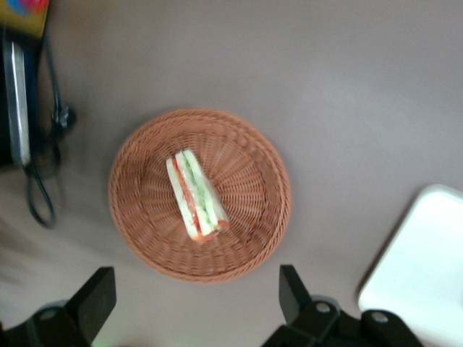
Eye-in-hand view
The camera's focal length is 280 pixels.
I'd like to know the width of the basket located at (145, 238).
Answer:
29.1 centimetres
What's the distance from my viewpoint to the sandwich located at (196, 196)?
Answer:
40.8 centimetres
Please work out how wide the sandwich located at (196, 196) is.
Answer:
5.7 centimetres
